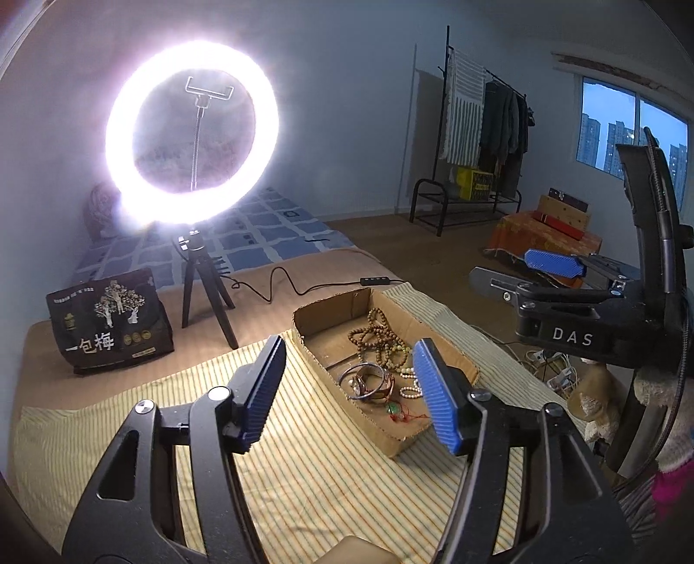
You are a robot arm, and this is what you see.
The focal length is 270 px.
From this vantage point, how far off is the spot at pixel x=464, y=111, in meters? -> The camera is 1.653 m from the spot at pixel x=464, y=111.
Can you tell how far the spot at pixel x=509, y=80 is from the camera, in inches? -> Close to 76.4 in.
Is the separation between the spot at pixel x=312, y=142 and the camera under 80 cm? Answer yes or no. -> No
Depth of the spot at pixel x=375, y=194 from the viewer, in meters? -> Estimated at 2.115 m.
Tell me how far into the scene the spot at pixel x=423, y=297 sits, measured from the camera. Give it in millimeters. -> It's about 584 mm away.
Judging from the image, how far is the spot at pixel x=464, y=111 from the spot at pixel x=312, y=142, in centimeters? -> About 119.7 cm, straight-line.
